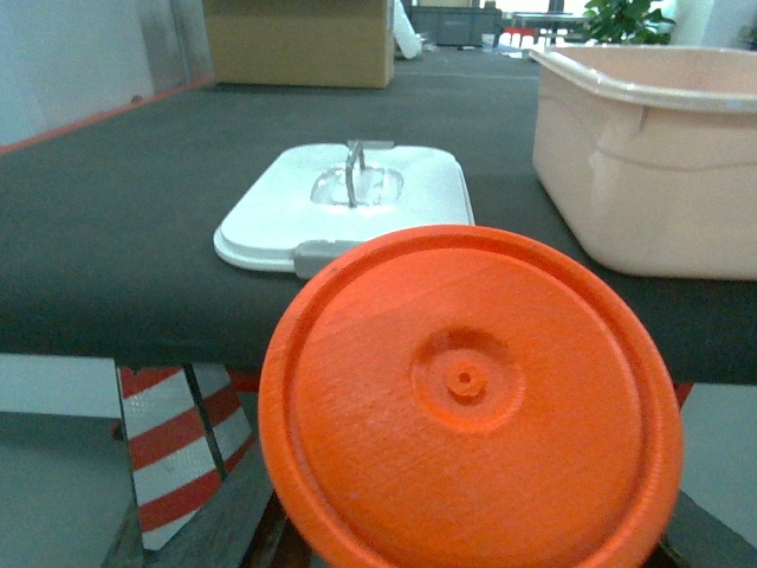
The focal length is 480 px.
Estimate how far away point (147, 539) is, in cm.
88.4
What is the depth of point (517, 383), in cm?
6.4
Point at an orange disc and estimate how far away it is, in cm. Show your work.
Location: (468, 408)
Endpoints: (260, 397), (673, 397)
Apparent size = 673 - 260 = 413 px
True size ≈ 5.5 cm
Depth = focal length × true size / apparent size = 480 × 5.5 / 413 = 6.4 cm
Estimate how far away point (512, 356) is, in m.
0.065
